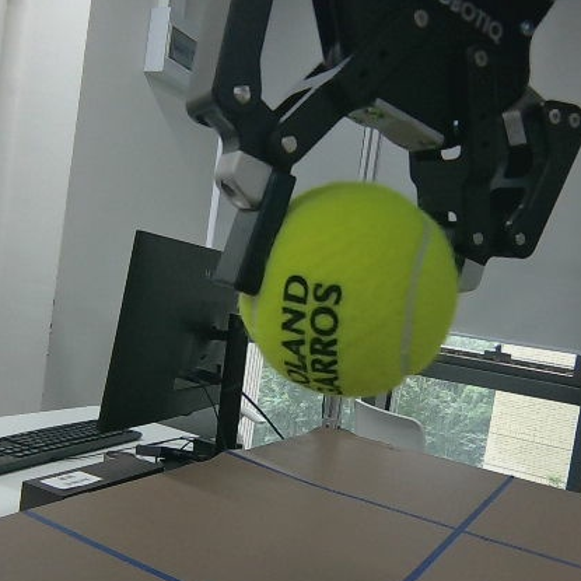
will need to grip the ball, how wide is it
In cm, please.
roughly 6.5 cm
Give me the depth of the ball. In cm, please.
roughly 20.6 cm
